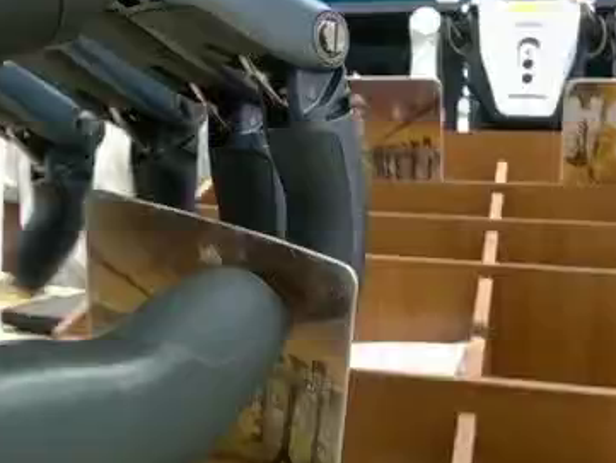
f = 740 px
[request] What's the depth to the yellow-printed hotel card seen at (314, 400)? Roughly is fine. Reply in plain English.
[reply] I'd say 12 centimetres.
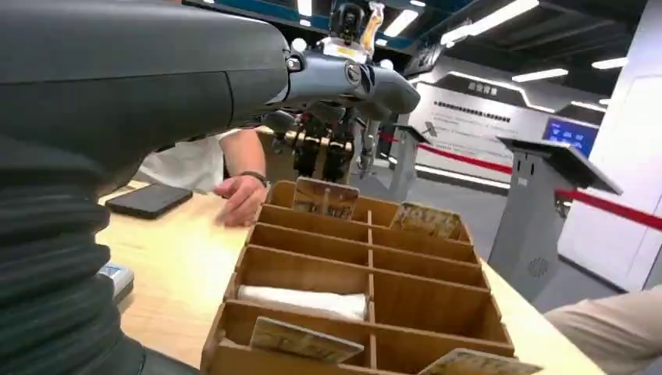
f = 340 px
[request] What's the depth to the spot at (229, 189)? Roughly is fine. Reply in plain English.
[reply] I'd say 51 centimetres.
